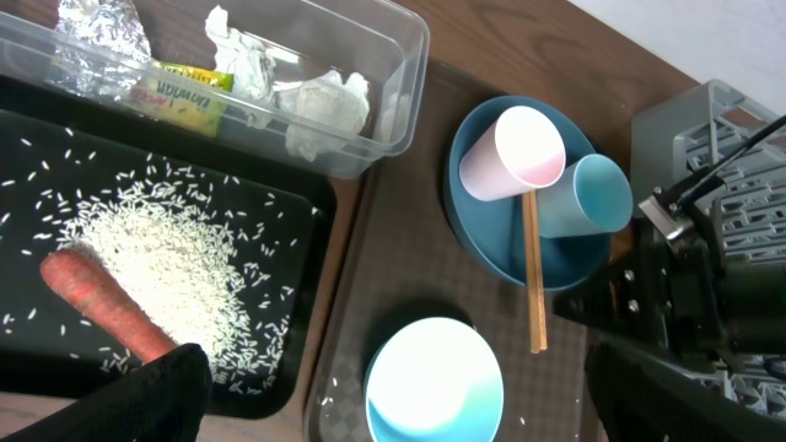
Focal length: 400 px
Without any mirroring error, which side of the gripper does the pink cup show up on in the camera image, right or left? Right
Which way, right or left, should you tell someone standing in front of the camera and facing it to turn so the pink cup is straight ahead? Left
